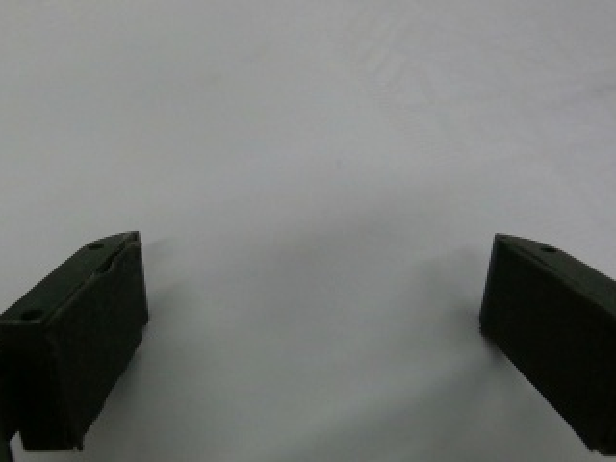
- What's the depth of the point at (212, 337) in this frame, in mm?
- Roughly 103 mm.
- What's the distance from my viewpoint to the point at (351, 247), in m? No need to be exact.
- It's about 0.12 m away.
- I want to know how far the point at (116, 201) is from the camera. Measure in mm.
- 120 mm, roughly.
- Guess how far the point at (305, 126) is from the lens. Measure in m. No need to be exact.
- Approximately 0.14 m.
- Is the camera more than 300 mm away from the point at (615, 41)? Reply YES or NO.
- NO
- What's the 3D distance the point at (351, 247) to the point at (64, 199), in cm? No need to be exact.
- I'd say 9 cm.
